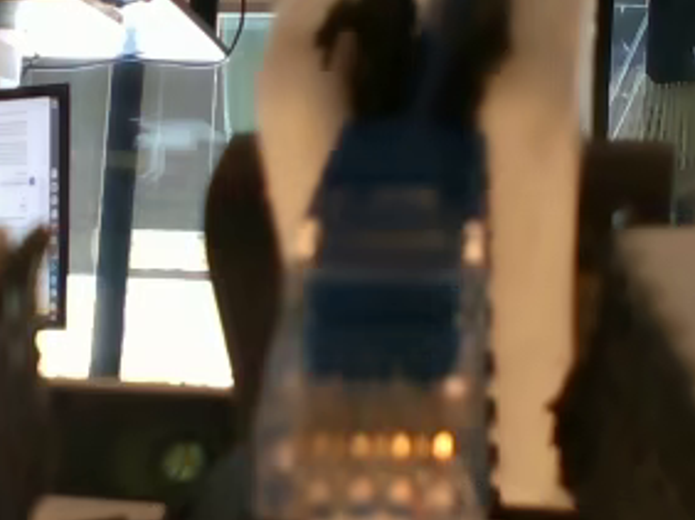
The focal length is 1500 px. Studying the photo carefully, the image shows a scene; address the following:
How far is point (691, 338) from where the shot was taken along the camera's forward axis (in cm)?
9.9

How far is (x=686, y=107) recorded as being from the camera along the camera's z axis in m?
2.517

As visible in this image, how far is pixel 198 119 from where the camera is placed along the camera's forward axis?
2655 millimetres

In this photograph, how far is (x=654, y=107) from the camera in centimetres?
252.2

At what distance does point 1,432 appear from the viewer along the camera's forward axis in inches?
3.69

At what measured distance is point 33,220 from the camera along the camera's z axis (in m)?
1.886
